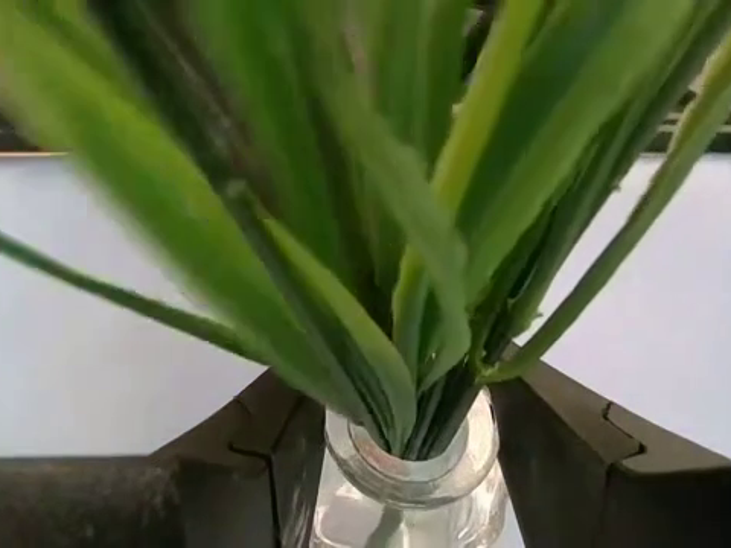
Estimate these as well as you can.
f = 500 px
How far is point (235,436) from point (5,149) in inches? Number only. -> 14.8
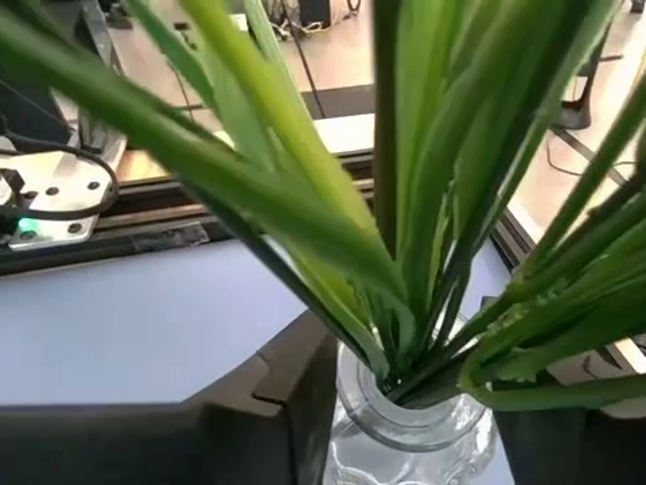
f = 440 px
How far is point (551,422) from point (96,264) in inches? Number only. -> 12.2
